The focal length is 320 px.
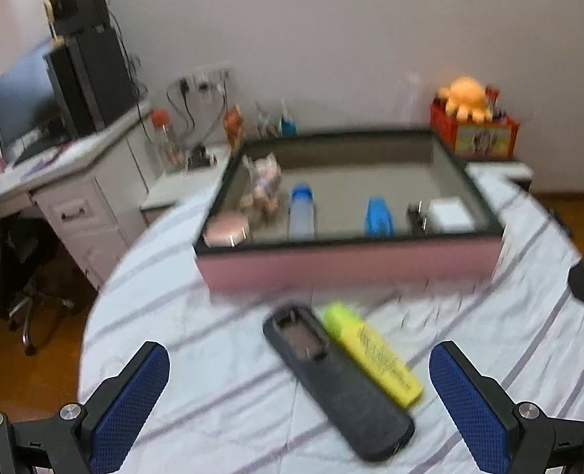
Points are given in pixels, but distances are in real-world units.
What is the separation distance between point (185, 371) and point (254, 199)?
195mm

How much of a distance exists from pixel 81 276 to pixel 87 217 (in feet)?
2.67

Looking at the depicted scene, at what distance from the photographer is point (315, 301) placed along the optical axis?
274 mm

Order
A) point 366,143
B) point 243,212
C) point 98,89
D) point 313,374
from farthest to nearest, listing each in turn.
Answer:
point 98,89 > point 366,143 > point 243,212 > point 313,374

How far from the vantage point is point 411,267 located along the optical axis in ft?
0.86

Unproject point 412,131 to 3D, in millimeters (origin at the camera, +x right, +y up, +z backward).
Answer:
(170, 152, -408)

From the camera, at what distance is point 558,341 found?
0.19m

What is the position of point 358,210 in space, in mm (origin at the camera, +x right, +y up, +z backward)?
(77, 31, -362)

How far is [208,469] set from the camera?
6.55 inches

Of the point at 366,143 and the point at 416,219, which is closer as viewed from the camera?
the point at 416,219

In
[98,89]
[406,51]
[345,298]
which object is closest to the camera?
[345,298]

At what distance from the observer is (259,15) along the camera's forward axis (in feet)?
3.08

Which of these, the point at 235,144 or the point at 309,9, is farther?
the point at 235,144

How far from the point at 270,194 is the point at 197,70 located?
3.282 ft

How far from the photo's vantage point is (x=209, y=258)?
0.27 metres

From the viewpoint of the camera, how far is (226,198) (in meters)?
0.35

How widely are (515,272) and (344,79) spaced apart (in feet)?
3.44

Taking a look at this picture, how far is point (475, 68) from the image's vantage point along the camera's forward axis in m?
0.99

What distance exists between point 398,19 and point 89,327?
126.5 cm

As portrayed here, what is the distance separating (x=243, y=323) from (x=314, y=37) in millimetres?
1093

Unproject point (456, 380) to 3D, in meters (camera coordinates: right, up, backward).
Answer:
(0.052, -0.045, -0.082)

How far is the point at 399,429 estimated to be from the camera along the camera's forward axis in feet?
0.55

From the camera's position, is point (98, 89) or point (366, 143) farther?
point (98, 89)
